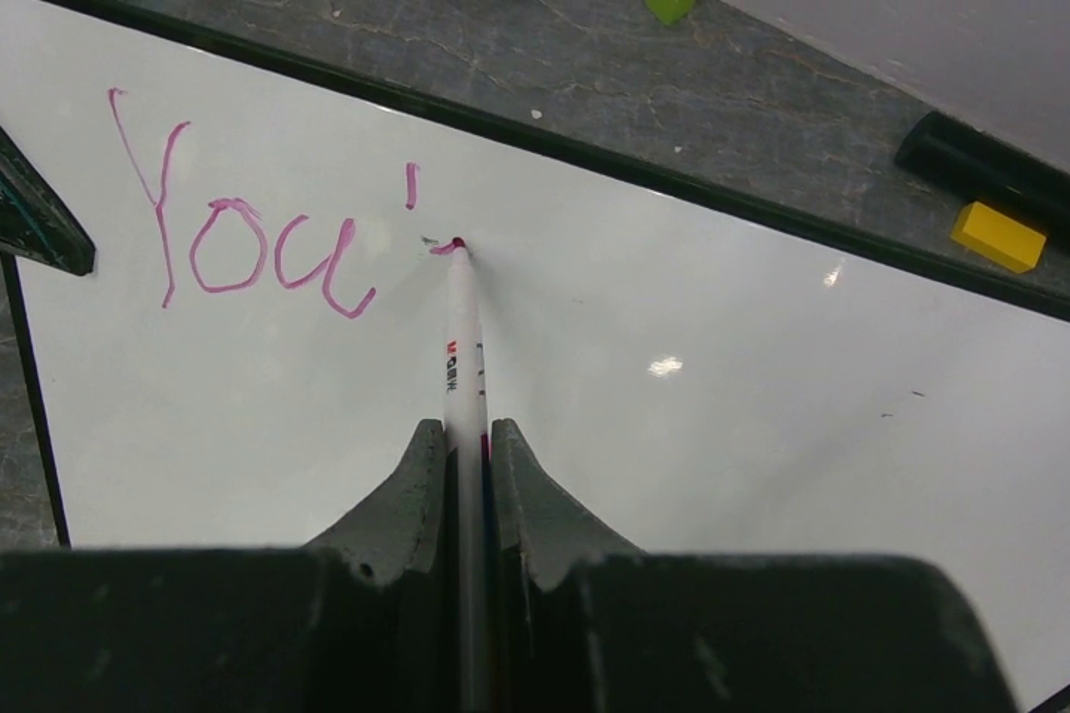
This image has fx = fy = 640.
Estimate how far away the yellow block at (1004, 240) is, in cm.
39.0
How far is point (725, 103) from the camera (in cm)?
44.0
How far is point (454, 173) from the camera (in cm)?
18.1
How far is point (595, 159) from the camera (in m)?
0.171
